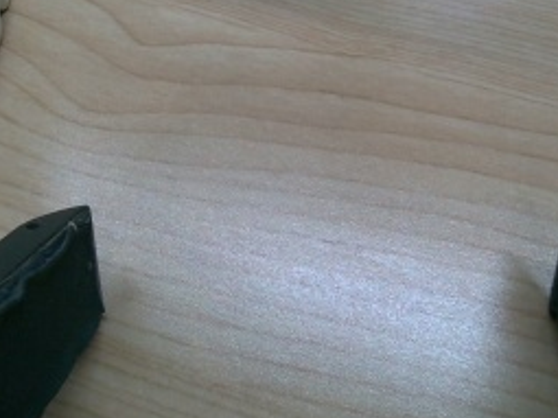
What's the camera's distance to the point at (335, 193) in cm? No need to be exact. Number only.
11
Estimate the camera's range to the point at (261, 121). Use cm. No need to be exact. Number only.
12
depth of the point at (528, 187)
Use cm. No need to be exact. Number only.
11
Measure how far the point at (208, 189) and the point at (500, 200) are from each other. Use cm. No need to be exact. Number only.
7
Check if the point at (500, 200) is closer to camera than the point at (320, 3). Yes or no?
Yes.
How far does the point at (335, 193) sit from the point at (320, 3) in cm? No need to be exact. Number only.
6
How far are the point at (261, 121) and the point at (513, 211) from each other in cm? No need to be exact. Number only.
6
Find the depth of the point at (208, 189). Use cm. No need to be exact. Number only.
11
